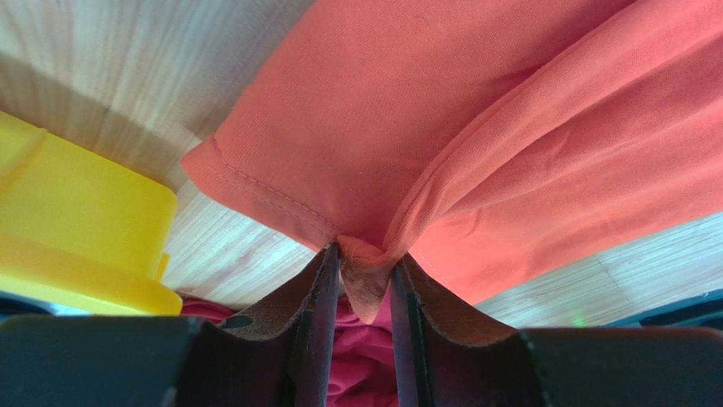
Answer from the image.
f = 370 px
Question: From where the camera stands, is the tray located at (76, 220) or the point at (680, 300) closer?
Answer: The tray located at (76, 220)

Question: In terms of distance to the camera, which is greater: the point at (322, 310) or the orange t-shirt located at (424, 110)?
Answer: The orange t-shirt located at (424, 110)

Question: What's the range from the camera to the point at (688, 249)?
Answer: 20.7 centimetres

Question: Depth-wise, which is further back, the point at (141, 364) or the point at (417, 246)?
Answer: The point at (417, 246)

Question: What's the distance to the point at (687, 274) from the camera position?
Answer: 22.8 centimetres

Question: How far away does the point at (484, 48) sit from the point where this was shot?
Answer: 11.5 centimetres

